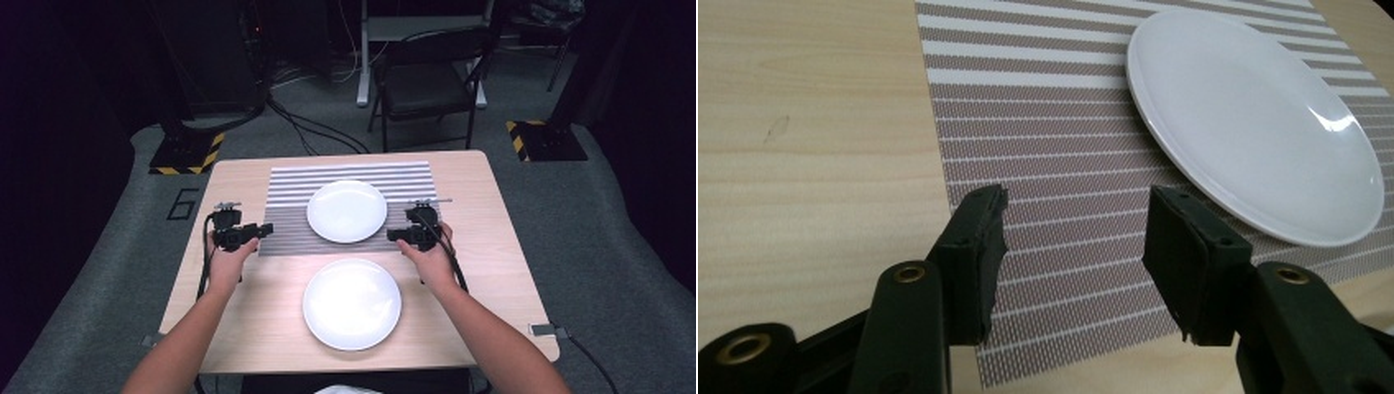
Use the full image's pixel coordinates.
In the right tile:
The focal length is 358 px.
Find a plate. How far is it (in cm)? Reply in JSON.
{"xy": [1255, 124], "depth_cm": 26.7}
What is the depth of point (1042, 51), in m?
0.234
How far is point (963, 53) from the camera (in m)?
0.212
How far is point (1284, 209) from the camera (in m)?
0.227
